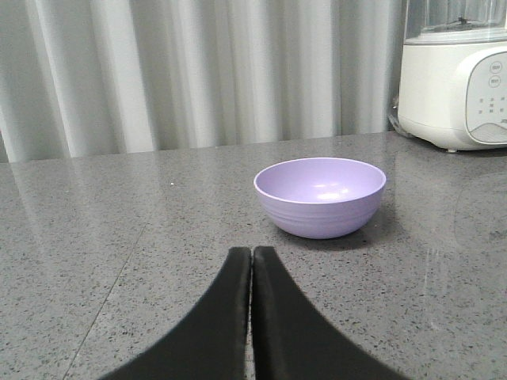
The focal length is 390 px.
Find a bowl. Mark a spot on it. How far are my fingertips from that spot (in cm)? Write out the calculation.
Where the fingertips would meet: at (253, 276), depth: about 12.0 cm
Bowl: at (321, 195), depth: about 46.5 cm
Ahead = object depth - fingertip depth = 46.5 - 12.0 = 34.5 cm
Right of the fingertips: about 8.0 cm
Down from the fingertips: about -0.9 cm
Straight-line distance = sqrt(ahead^2 + right^2 + down^2) = sqrt(34.5^2 + 8.0^2 + (-0.9)^2) = 35.4 cm
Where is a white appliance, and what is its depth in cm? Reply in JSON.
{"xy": [454, 75], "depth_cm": 57.3}
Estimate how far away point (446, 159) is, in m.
0.612
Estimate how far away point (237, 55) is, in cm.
77.1
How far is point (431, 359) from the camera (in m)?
0.254
